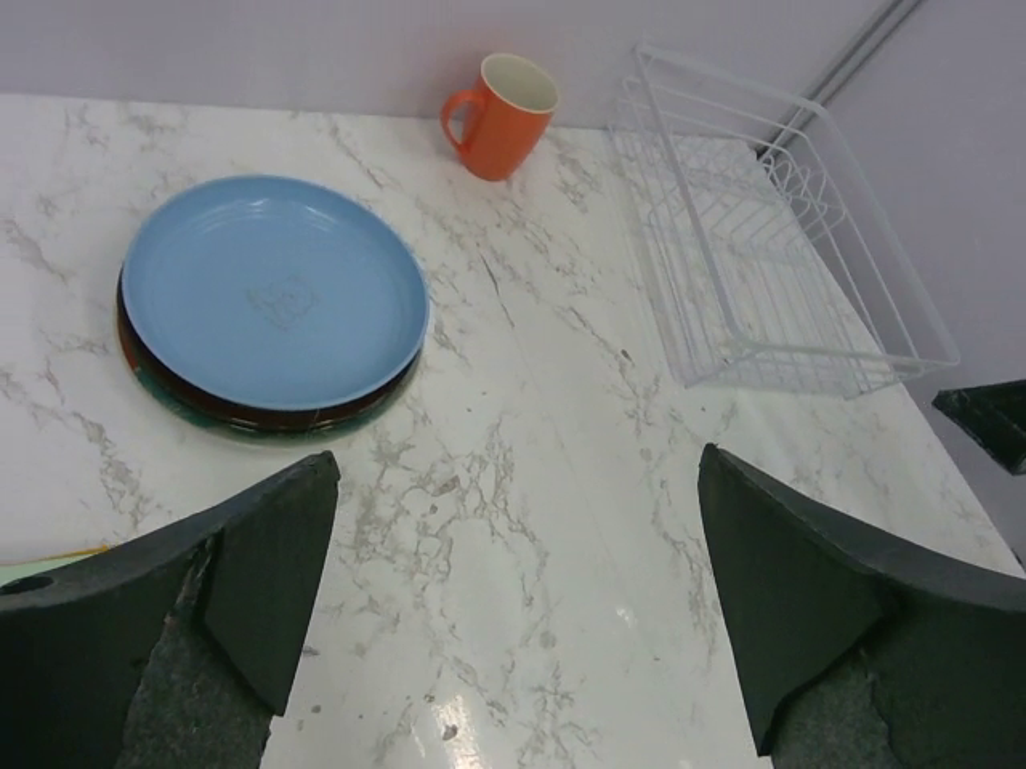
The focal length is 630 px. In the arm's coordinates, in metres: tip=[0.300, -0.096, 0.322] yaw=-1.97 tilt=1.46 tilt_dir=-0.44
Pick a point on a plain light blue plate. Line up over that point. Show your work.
Plain light blue plate: pixel (274, 289)
Going straight down, the gripper lands at: (344, 666)
Error right in the image ≈ -0.094 m
Error up in the image ≈ 0.245 m
Image right, in the arm's axes = (cos(yaw), sin(yaw)) = (cos(-1.97), sin(-1.97)) = (-0.389, -0.921)
Image up, in the arm's axes = (-sin(yaw), cos(yaw)) = (0.921, -0.389)
Move = error right · image right + error up · image up = -0.094 · (-0.389, -0.921) + 0.245 · (0.921, -0.389) = (0.262, -0.009) m
Target = tip + move = (0.300, -0.096) + (0.262, -0.009) = (0.562, -0.105) m
Distance to move = √(0.262² + (-0.009)²) = 0.262 m
Lined up already (within 0.02 m)? 0.262 ≥ 0.02, so no
